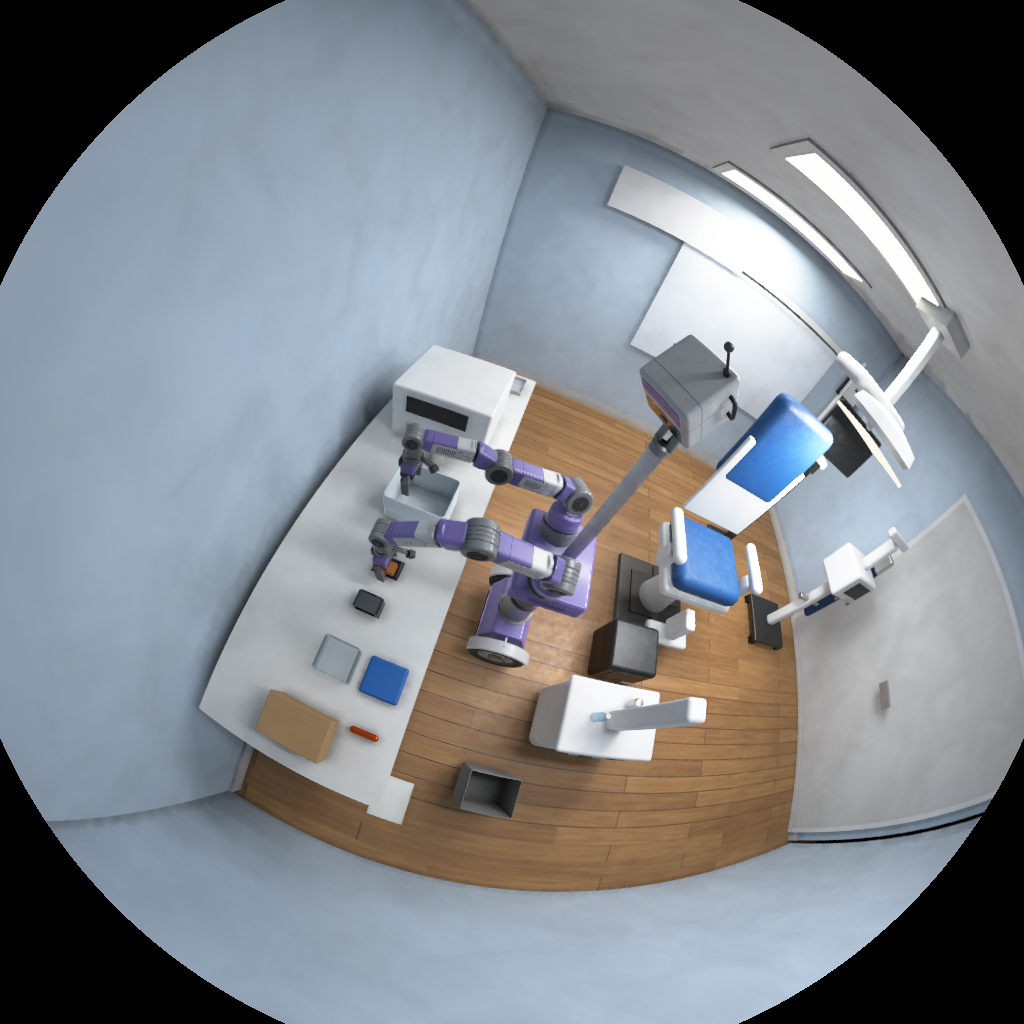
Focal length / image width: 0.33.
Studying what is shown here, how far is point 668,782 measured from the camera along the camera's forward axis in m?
1.638

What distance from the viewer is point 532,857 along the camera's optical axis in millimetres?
1224

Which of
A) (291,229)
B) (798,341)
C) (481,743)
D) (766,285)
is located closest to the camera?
(291,229)

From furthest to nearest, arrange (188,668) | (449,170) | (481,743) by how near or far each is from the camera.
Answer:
1. (481,743)
2. (449,170)
3. (188,668)

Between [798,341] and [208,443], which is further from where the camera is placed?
[798,341]

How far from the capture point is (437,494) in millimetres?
1444

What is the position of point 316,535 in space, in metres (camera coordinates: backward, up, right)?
(-1.185, -0.093, -0.776)

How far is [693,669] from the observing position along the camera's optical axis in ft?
7.228

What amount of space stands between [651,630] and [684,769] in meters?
1.174

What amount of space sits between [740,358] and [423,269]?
3.093m

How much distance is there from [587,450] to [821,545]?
3054mm

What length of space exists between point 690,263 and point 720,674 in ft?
11.830

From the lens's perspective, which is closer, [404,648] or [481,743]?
[404,648]

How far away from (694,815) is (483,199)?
4632 millimetres

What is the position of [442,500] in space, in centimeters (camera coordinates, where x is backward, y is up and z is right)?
(-143.4, 5.0, -30.0)

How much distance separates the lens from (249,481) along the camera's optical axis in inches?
36.64

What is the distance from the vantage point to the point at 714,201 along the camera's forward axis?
164.7 cm

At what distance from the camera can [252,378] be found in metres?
0.762

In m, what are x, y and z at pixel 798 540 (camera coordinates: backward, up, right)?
(-3.134, -0.355, 3.572)

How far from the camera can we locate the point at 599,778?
5.272ft

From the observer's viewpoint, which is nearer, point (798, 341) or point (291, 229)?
point (291, 229)

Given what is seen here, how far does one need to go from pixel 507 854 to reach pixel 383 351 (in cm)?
290.7

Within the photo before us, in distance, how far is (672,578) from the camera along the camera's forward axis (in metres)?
1.813
